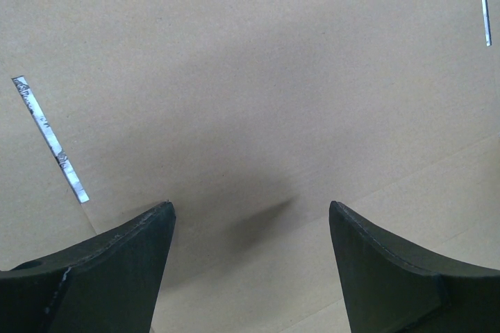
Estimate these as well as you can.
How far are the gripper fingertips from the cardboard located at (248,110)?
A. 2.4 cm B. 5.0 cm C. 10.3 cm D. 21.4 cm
B
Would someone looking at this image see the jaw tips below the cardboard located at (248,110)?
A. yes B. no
A
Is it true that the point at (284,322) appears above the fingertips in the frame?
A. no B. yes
A
